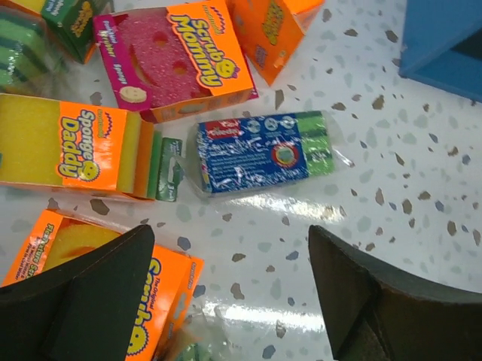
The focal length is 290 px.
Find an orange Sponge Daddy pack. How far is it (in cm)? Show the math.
Location: (62, 144)
Endpoints: (68, 188), (78, 104)
Apparent span = sqrt((78 - 68)**2 + (188 - 104)**2) = 85 px
Physical span ~ 6.9 cm
Distance from the camera = focal length * physical span / apparent span = 290 * 6.9 / 85 = 23.5 cm
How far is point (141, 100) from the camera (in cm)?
27.3
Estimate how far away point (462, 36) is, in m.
0.31
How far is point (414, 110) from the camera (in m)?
0.39
